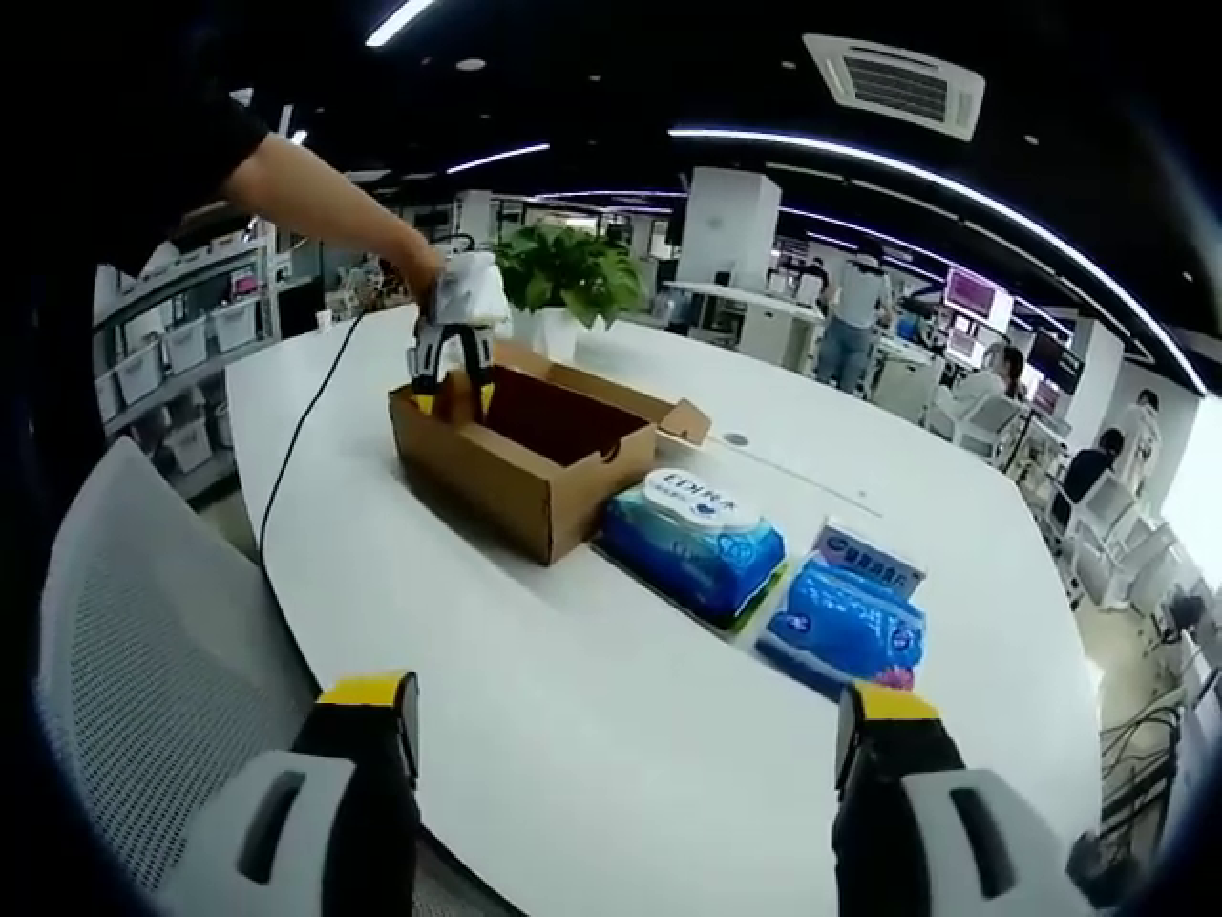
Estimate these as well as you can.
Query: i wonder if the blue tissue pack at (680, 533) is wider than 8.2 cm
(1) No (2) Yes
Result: 2
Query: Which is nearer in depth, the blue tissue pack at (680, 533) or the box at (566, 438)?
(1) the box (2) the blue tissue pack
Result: 2
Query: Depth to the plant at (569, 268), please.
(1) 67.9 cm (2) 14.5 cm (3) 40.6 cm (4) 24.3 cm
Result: 1
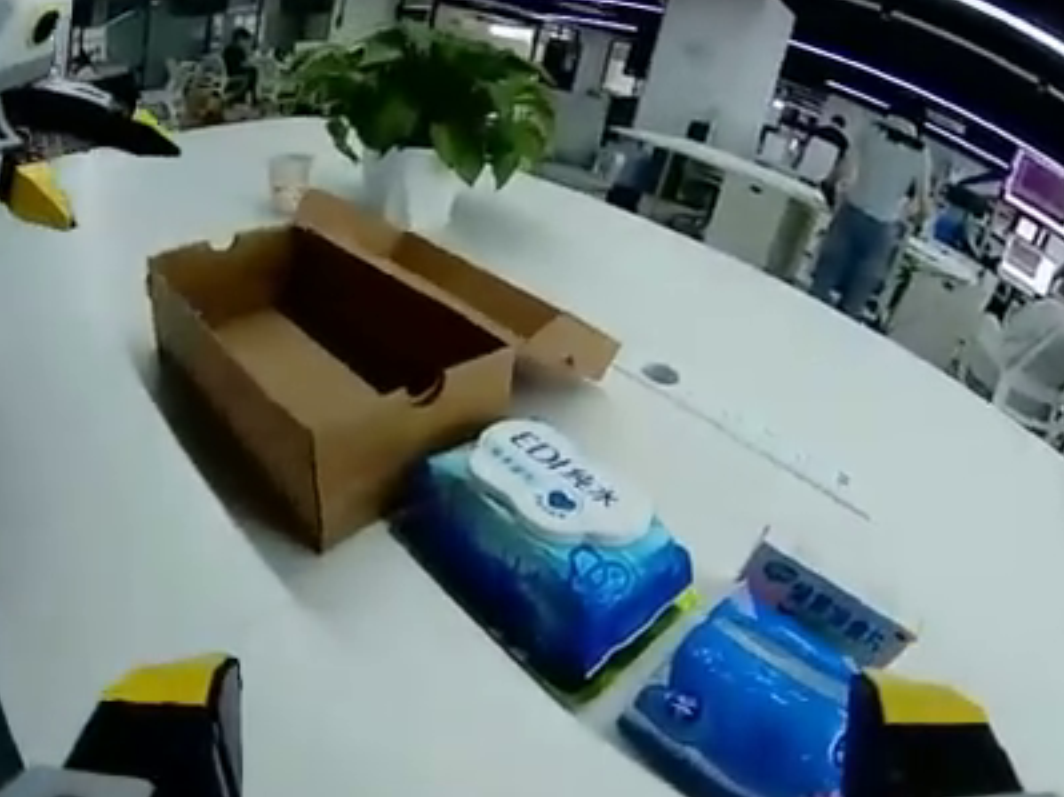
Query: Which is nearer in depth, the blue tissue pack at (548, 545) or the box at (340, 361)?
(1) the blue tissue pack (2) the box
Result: 1
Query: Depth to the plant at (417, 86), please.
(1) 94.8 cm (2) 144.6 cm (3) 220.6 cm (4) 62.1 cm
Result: 4
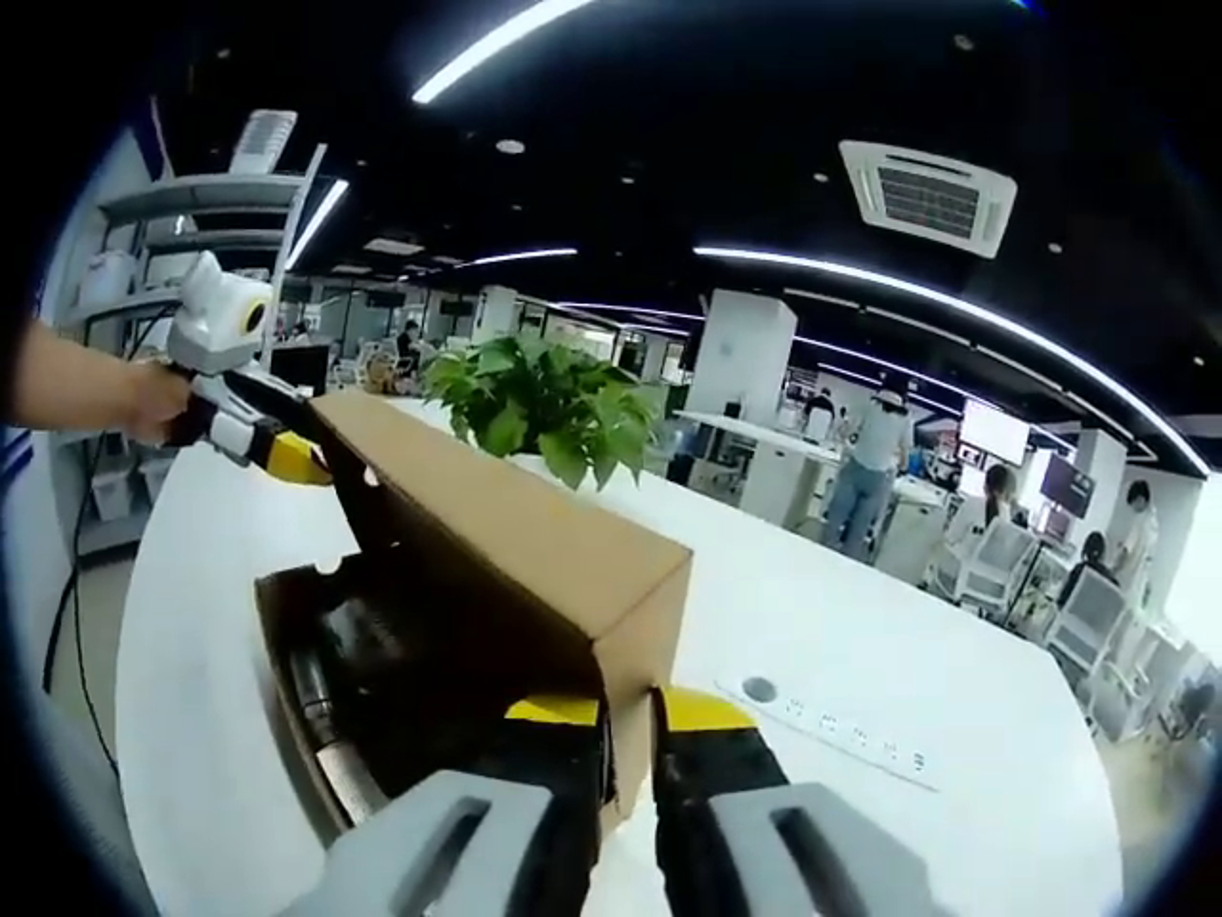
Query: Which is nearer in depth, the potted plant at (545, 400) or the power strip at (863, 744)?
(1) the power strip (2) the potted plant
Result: 1
